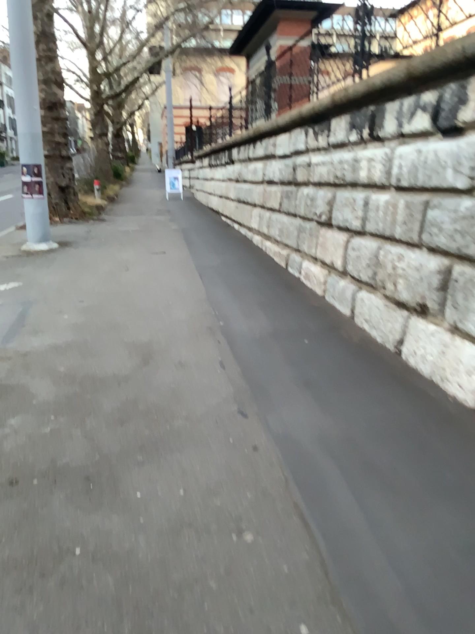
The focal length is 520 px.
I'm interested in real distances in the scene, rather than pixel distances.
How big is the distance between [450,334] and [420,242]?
33.5 inches

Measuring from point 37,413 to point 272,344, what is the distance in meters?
2.07

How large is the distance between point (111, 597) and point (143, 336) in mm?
3087

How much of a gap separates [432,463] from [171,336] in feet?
8.96

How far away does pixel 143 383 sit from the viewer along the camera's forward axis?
154 inches

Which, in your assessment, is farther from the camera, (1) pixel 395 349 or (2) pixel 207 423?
(1) pixel 395 349

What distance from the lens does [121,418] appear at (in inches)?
133

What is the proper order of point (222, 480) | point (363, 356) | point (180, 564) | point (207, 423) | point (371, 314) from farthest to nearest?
point (371, 314), point (363, 356), point (207, 423), point (222, 480), point (180, 564)

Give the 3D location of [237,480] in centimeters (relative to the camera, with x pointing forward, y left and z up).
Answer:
(268, -1, -87)

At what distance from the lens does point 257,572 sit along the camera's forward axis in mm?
2074

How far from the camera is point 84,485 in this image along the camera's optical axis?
8.79 ft

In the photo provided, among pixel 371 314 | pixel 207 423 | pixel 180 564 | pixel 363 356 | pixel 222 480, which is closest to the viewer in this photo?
pixel 180 564

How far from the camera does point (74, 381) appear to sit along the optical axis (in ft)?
13.1

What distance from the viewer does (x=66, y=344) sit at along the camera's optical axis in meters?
4.78

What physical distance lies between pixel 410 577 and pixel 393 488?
23.2 inches

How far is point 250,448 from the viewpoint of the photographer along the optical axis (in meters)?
2.99

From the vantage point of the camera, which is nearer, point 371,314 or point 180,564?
point 180,564

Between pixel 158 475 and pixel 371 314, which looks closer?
pixel 158 475

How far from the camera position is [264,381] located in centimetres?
391

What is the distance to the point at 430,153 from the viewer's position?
4.15 m

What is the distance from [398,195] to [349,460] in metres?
2.69

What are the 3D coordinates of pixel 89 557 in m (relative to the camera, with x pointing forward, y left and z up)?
(2.17, 0.61, -1.02)

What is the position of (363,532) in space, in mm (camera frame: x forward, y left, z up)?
(2270, -552, -964)
